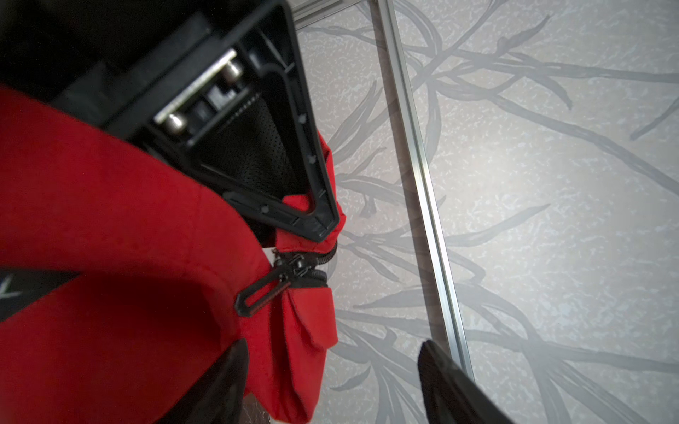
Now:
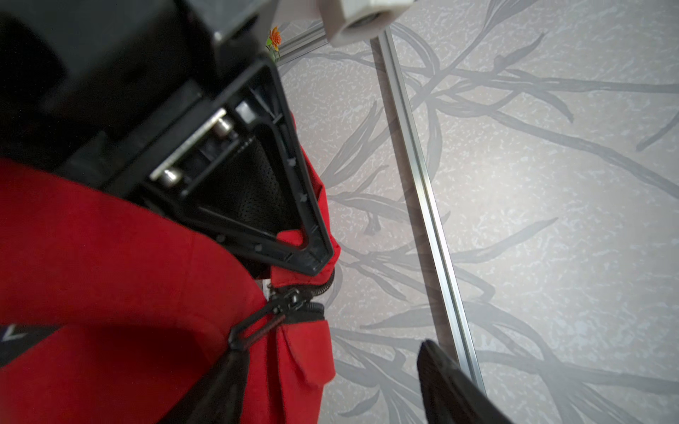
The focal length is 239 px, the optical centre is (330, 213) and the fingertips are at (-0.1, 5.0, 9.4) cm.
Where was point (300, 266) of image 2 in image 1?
[306, 232]
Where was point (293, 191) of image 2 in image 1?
[302, 151]
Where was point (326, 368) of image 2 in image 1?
[330, 333]
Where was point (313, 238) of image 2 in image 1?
[320, 203]
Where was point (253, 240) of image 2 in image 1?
[260, 200]
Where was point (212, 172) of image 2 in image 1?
[218, 124]
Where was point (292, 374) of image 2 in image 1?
[298, 336]
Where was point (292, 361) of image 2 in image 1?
[298, 324]
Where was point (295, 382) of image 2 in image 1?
[301, 344]
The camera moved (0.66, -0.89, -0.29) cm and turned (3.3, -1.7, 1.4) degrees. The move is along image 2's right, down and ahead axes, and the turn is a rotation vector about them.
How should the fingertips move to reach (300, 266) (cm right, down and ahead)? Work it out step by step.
Match in image 1: (306, 232)
Lens distortion: small, but non-square pixels can throw off triangulation
Depth by eye ≈ 10.4 cm
Right of the camera = (x - centre x) * depth / focal length = (300 - 330) * 10.4 / 239 = -1.3 cm
Down from the camera = (y - centre y) * depth / focal length = (266 - 213) * 10.4 / 239 = 2.3 cm
Offset = (right, down, depth) - fingertips = (-1.3, 2.3, 10.4) - (-0.1, 5.0, 9.4) = (-1.2, -2.7, 1.0) cm
Between the fingers? no
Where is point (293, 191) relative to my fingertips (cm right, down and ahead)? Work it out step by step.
Match in image 1: (302, 151)
Lens distortion: small
With the camera's turn undone = (302, 151) rotated by (-3.3, 1.7, -1.4) degrees = (308, 166)
Shift in y = 166 - 191 = -25 px
Pixels from centre = 166 - 213 = -47 px
Depth = (focal length * move down - pixels from centre * move ahead) / shift = (239 * (-0.89) - (-47) * (-0.29)) / (-25) = (-212.71 - 13.63) / (-25) = -226.34 / (-25) = 9.1 cm
Right of the camera = (x - centre x) * depth / focal length = (293 - 330) * 9.1 / 239 = -1.4 cm
Down from the camera = (y - centre y) * depth / focal length = (191 - 213) * 9.1 / 239 = -0.8 cm
Offset = (right, down, depth) - fingertips = (-1.4, -0.8, 9.1) - (-0.1, 5.0, 9.4) = (-1.3, -5.8, -0.3) cm
Between the fingers? no
